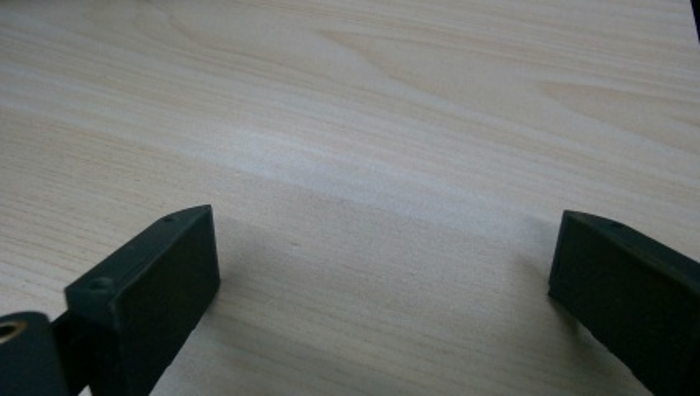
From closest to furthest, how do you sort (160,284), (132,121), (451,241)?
(160,284)
(451,241)
(132,121)

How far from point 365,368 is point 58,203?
13.7 cm

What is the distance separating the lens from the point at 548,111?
0.558 ft

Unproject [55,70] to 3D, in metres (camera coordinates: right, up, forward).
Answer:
(-0.150, 0.065, 0.181)

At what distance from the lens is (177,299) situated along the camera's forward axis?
7.6cm

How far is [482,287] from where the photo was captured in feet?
0.420

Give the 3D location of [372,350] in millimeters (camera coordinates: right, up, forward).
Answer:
(8, -50, 118)

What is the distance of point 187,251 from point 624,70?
221mm

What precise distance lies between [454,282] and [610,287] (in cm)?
5.5

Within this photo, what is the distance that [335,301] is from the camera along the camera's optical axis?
0.126m

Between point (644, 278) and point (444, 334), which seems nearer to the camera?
point (644, 278)

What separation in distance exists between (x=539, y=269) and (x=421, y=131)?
7.5cm

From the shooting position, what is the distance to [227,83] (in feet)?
0.581

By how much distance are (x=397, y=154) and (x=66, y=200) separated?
0.452 feet

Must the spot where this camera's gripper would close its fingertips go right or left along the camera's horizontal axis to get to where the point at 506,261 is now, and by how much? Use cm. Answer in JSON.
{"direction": "right", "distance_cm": 4.9}

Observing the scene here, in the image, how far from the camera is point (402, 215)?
0.467ft

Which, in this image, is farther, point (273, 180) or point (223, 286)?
point (273, 180)

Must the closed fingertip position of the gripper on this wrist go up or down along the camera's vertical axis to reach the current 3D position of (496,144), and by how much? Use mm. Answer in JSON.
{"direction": "up", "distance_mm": 30}

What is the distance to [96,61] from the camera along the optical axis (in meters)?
0.185

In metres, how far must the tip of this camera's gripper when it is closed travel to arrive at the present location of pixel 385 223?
0.029

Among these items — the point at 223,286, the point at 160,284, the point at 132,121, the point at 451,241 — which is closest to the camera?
the point at 160,284

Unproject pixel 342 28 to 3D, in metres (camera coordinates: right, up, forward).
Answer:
(-0.004, 0.093, 0.197)

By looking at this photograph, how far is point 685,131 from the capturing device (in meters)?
0.165

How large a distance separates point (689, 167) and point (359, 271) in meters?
0.151

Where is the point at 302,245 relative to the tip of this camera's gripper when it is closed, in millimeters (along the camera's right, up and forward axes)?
(-26, -11, 24)

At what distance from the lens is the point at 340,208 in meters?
0.144

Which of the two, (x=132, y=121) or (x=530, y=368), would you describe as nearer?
(x=530, y=368)
